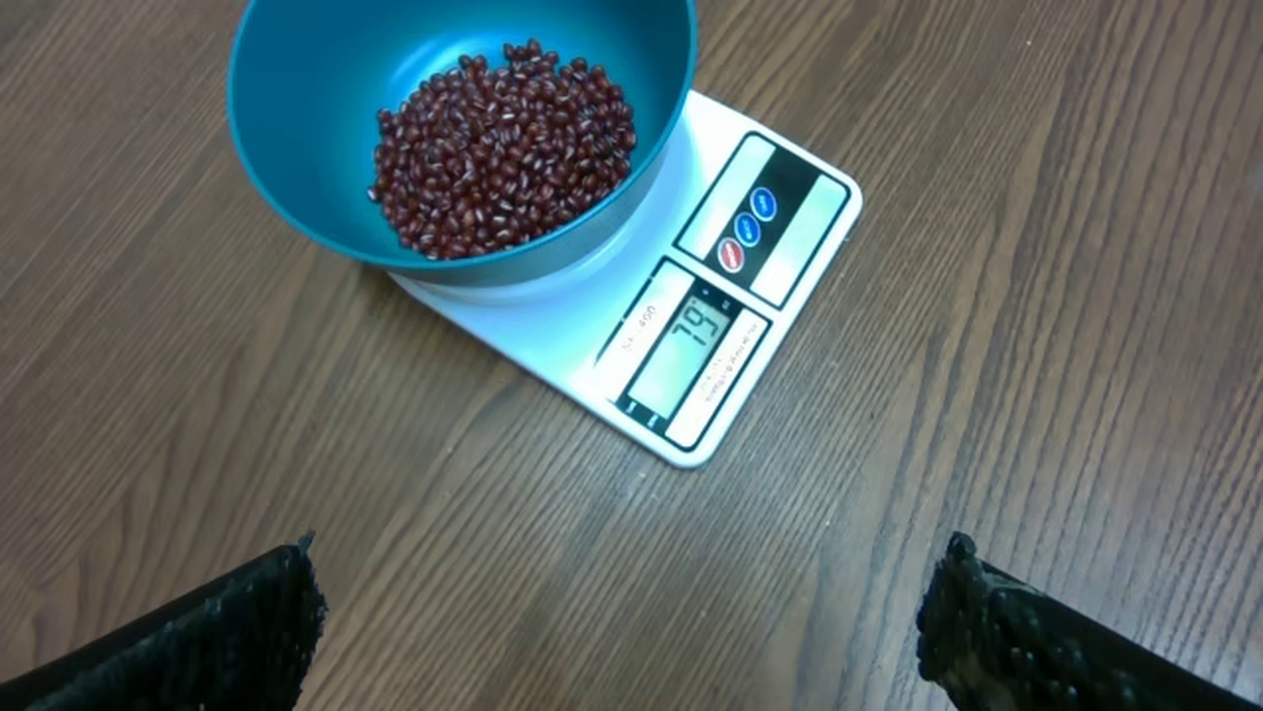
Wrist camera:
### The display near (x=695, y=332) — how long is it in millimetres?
It measures roughly 52 mm.

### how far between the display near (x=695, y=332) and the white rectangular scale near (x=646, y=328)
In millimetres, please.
Estimated: 21 mm.

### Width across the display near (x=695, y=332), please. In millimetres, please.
It's about 20 mm across.

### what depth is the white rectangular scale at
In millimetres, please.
It's roughly 276 mm from the lens.

